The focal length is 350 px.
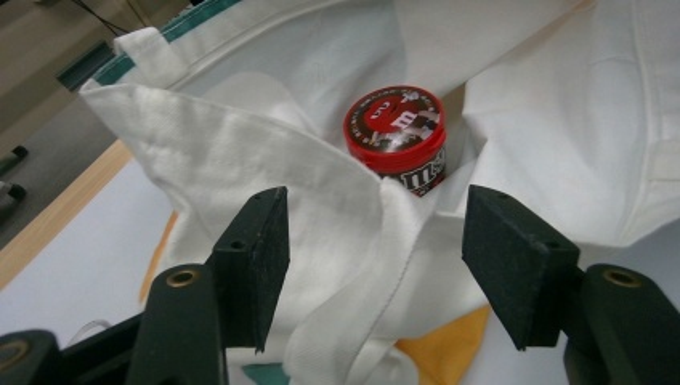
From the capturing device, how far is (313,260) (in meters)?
0.167

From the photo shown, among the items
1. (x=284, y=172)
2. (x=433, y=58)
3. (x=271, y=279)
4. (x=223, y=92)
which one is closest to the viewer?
(x=271, y=279)

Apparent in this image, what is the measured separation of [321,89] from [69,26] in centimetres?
132.6

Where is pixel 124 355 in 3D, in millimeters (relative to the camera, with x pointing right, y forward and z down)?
(-39, 63, 29)

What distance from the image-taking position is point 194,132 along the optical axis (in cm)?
14.9

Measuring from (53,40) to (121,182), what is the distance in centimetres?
112.1

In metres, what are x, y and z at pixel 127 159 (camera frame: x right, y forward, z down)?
(-0.267, 0.434, -0.042)

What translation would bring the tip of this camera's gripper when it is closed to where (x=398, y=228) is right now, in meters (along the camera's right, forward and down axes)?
(0.010, 0.001, 0.004)

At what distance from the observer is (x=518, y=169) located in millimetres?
218

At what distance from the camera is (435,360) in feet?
0.622

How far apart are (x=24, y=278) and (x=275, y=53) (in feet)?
1.049

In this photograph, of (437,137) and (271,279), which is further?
(437,137)

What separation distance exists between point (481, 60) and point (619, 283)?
24.4 centimetres

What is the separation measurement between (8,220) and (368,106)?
5.964 ft

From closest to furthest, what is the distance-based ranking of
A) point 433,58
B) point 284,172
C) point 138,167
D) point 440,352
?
point 284,172
point 440,352
point 433,58
point 138,167

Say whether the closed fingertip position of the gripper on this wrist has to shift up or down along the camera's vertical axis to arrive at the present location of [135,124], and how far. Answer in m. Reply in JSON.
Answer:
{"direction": "up", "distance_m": 0.037}

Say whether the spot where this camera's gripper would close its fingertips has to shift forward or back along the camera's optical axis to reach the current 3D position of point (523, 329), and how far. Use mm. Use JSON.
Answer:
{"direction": "back", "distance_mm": 39}

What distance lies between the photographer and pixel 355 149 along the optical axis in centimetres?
21.6

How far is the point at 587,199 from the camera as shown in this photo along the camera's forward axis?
20.9 centimetres

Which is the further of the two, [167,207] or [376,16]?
[167,207]

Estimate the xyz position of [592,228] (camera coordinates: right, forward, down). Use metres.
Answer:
(0.146, 0.199, 0.021)

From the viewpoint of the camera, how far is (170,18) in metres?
1.411

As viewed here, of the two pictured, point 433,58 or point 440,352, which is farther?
point 433,58

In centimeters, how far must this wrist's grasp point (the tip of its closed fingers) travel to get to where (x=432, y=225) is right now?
3.1

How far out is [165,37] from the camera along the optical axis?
20.9 centimetres

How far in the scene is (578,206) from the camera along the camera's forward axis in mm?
207

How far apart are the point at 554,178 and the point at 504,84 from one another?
8.9 centimetres
